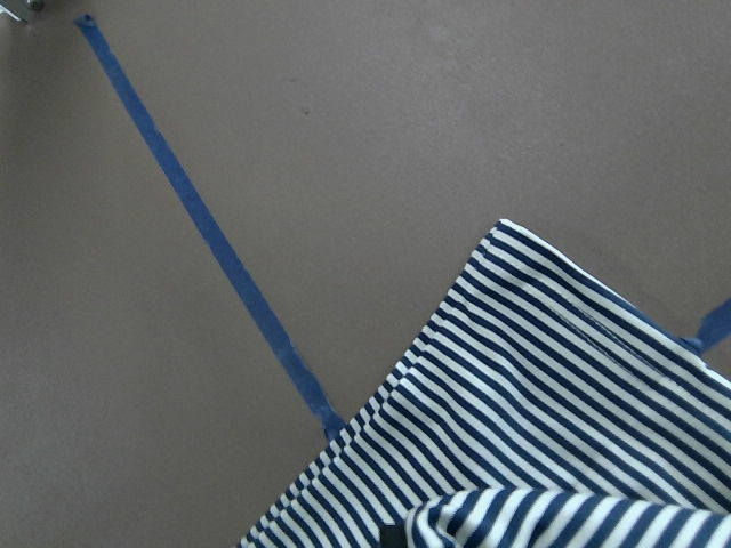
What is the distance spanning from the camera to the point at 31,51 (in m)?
0.334

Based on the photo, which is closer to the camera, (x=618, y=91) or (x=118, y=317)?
(x=618, y=91)

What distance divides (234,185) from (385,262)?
0.091 m

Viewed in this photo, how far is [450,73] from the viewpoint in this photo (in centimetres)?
24.6

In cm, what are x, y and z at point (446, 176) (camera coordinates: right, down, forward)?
(3.5, -4.2, 23.3)

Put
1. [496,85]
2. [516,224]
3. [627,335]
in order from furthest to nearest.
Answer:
[496,85]
[516,224]
[627,335]

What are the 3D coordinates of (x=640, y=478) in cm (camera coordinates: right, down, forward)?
(9.4, 7.1, 18.1)

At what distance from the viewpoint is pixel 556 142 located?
0.734ft

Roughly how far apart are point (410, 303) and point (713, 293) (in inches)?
4.43

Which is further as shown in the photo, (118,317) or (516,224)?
(118,317)

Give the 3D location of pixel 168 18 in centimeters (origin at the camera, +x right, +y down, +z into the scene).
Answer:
(-11.6, -14.8, 30.7)

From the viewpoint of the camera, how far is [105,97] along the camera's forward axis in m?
0.306

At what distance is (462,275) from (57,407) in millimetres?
209

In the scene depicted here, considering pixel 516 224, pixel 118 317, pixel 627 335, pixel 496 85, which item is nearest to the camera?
pixel 627 335

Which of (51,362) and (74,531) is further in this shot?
(51,362)

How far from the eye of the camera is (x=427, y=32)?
0.255 m

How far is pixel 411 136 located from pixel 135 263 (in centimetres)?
15.4

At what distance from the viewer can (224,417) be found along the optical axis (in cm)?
23.5

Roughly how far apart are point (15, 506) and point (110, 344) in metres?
0.089

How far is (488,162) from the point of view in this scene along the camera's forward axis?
0.229m

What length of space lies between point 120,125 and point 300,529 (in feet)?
0.768

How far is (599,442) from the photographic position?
0.615 ft

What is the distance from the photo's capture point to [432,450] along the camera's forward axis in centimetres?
20.0
